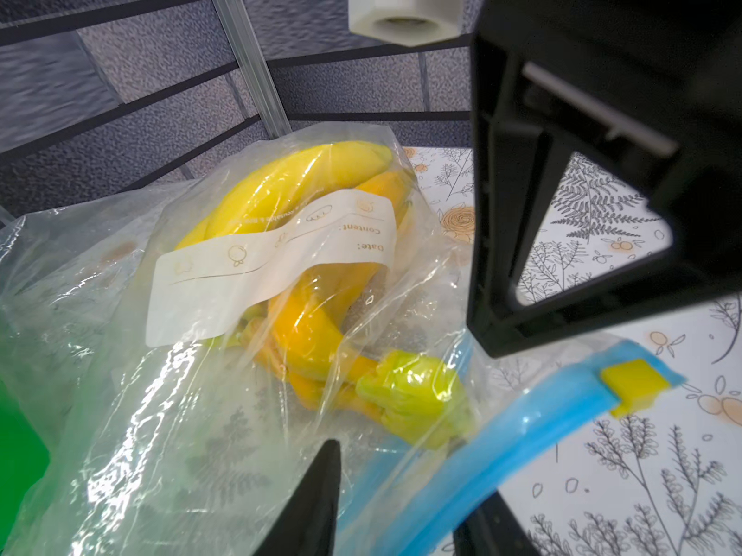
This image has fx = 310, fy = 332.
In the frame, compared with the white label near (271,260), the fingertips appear lower.
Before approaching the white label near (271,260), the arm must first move 6.0 centimetres left and 2.3 centimetres up.
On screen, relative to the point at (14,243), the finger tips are lower.
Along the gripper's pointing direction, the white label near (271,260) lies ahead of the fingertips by 8.3 centimetres.
